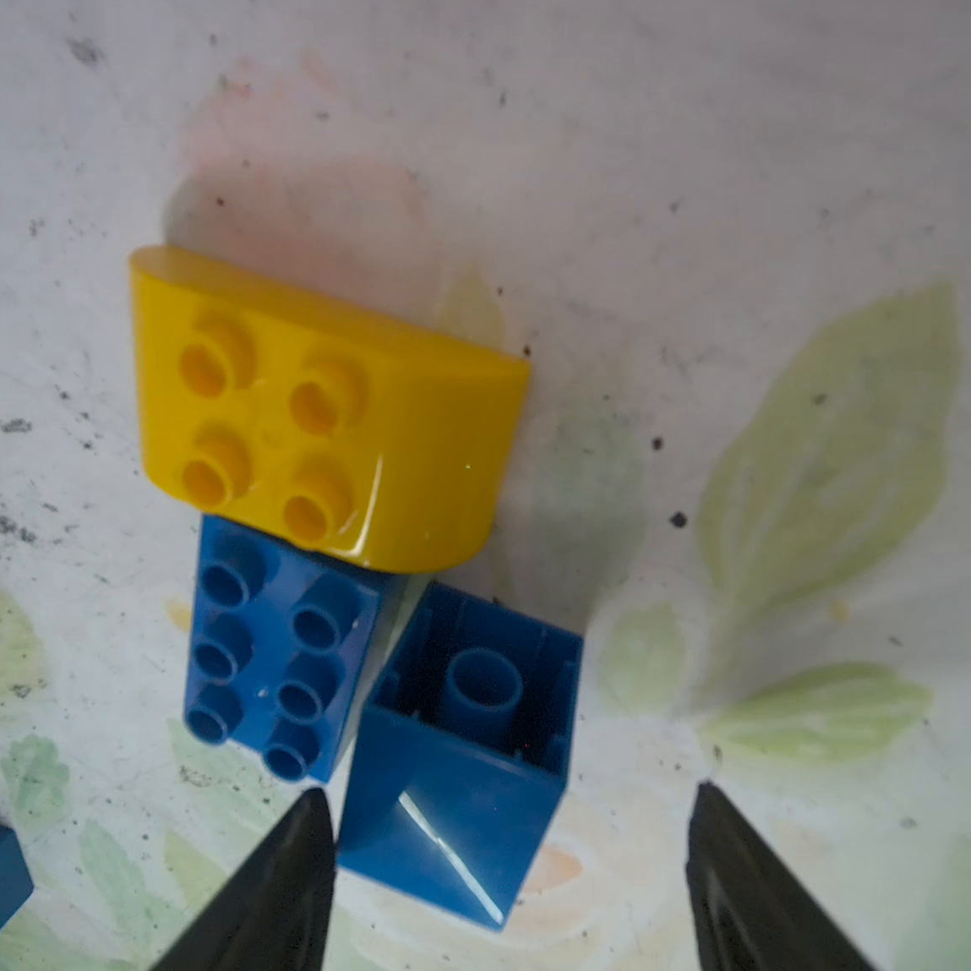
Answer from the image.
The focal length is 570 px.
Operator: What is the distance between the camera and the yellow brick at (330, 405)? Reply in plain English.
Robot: Close to 7.8 centimetres.
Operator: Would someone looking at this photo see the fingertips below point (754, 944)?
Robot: No.
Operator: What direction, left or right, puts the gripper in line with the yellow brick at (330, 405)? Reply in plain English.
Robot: From what I can see, left.
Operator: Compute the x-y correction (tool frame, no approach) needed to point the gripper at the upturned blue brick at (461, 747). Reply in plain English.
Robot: Correction is 0.8 centimetres to the left and 1.8 centimetres up.
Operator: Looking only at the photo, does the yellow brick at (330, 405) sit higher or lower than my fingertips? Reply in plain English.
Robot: In the photo, the yellow brick at (330, 405) appears higher than the fingertips.
